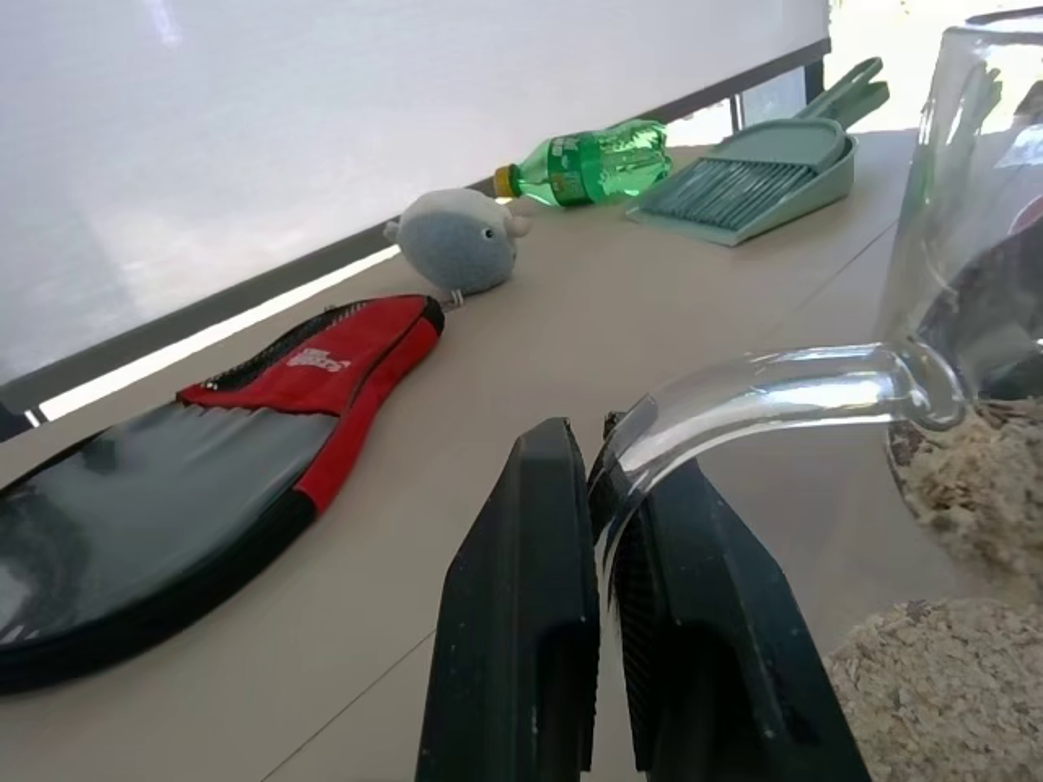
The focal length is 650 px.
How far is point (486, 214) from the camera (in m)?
0.422
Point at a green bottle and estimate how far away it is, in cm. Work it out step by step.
Location: (590, 160)
Endpoints: (510, 186), (666, 151)
Span in pixels = √((666 − 510)² + (186 − 151)²) = 160 px
True span ≈ 14.2 cm
Distance from the camera = focal length × true span ÷ span in pixels = 650 × 14.2 ÷ 160 = 57.7 cm
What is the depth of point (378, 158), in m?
0.733
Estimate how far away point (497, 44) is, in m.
0.815
